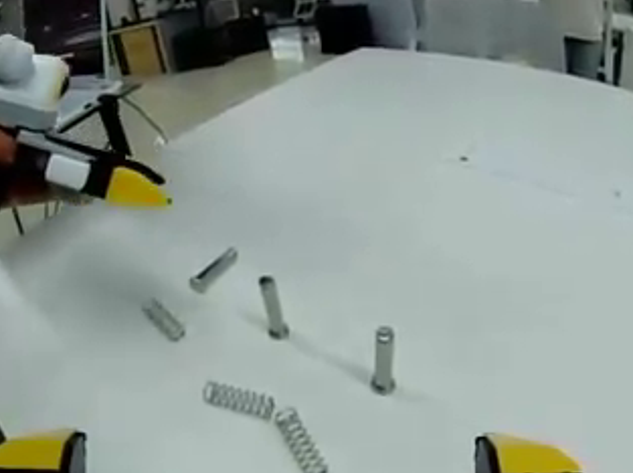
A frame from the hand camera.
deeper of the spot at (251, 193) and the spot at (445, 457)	The spot at (251, 193)
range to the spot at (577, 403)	249mm
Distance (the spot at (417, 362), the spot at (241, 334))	144mm
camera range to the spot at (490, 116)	670mm
